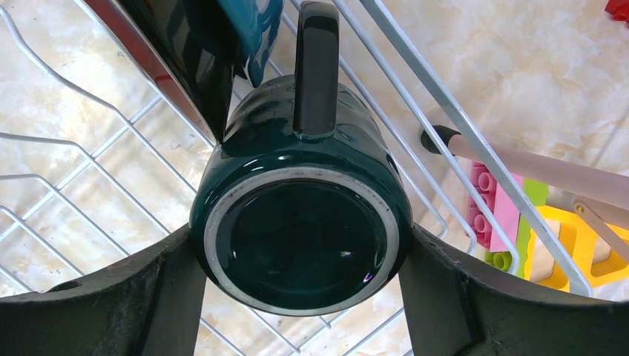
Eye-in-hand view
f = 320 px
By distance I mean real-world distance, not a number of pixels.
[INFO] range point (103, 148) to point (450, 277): 9 inches
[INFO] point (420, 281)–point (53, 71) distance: 10 inches
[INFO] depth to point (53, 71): 8 inches
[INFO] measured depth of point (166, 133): 8 inches
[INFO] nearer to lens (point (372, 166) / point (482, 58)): point (372, 166)
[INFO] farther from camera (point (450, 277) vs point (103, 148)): point (103, 148)
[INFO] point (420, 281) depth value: 4 inches
